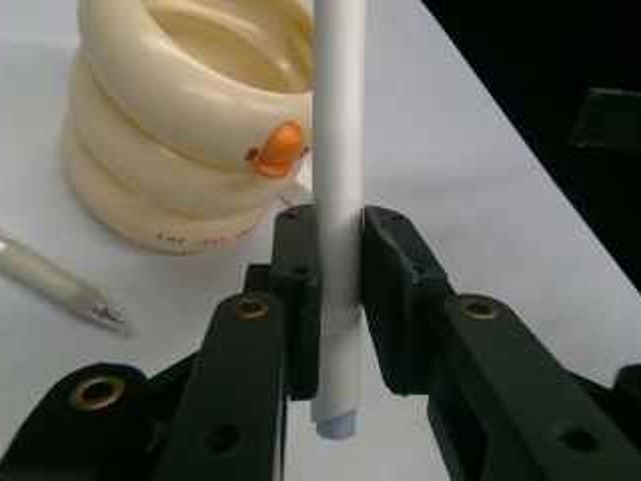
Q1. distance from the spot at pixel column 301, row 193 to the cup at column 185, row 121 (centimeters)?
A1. The actual distance between the spot at pixel column 301, row 193 and the cup at column 185, row 121 is close to 12 cm.

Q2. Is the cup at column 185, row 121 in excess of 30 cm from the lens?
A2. no

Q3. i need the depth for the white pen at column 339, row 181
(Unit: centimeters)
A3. Measured from the camera, the white pen at column 339, row 181 is 9 cm away.

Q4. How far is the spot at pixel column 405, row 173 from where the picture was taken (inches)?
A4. The distance between the lens and the spot at pixel column 405, row 173 is 14 in.

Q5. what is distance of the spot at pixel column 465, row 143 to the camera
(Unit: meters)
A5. The z-distance from the camera to the spot at pixel column 465, row 143 is 0.43 m.

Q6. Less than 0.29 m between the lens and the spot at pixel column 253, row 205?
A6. yes

